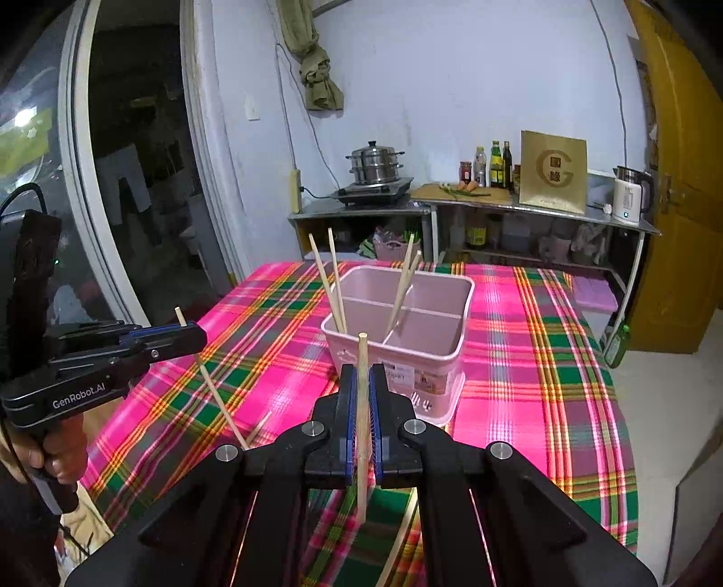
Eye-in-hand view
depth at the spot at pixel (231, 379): 39 cm.
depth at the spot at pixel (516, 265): 135 cm.
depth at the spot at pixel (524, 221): 123 cm.
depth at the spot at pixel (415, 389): 27 cm.
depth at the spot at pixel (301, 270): 70 cm.
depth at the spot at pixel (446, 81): 108 cm.
